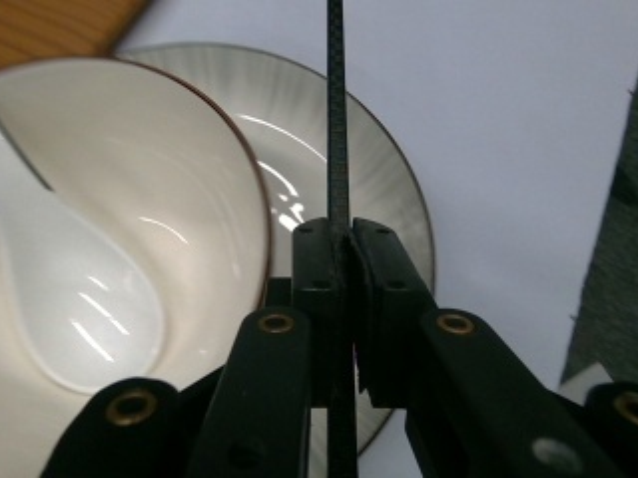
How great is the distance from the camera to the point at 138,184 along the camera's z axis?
0.515ft

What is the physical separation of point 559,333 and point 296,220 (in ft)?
0.379

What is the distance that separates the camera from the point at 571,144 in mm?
205

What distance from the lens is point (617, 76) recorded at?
219 millimetres

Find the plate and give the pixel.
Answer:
(355, 128)

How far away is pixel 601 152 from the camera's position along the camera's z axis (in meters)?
0.205

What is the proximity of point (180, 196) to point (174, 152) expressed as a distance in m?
0.017

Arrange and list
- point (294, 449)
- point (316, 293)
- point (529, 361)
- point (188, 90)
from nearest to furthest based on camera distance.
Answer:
point (294, 449) < point (316, 293) < point (188, 90) < point (529, 361)

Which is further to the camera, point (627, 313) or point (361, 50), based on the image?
point (627, 313)

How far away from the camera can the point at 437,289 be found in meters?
0.180

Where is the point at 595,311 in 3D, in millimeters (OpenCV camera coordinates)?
(520, 138, 833)

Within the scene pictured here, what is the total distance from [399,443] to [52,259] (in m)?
0.135

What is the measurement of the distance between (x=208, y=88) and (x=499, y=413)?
16.9 cm

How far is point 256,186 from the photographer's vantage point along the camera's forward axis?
0.386ft

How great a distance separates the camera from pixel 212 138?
0.126 m

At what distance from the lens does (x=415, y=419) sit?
0.253 ft

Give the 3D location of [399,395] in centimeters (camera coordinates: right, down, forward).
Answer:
(1.5, 2.9, 8.1)
